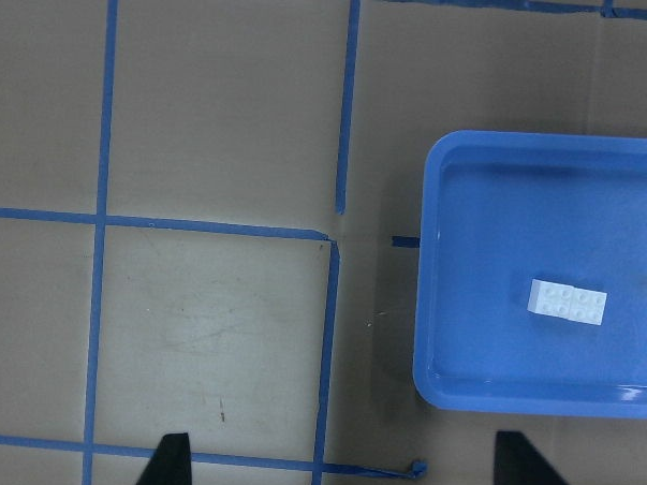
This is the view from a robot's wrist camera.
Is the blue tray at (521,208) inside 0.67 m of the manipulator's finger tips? Yes
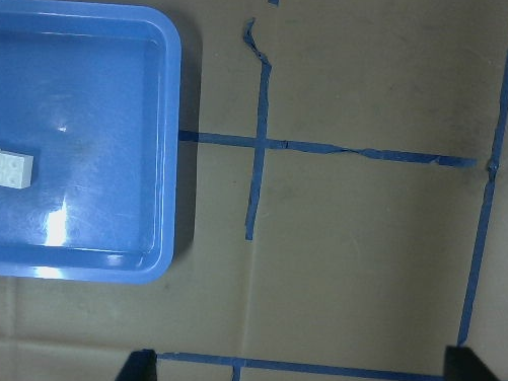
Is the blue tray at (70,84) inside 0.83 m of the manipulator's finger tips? Yes
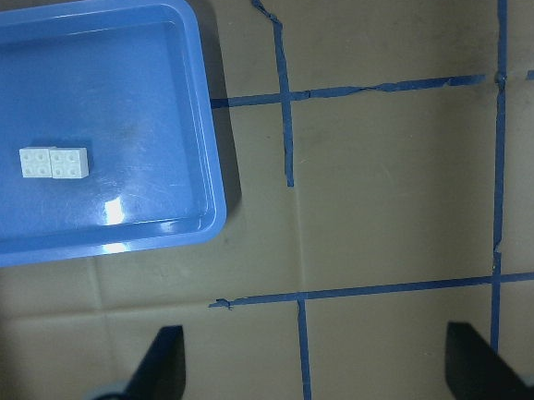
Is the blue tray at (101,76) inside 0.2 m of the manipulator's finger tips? No
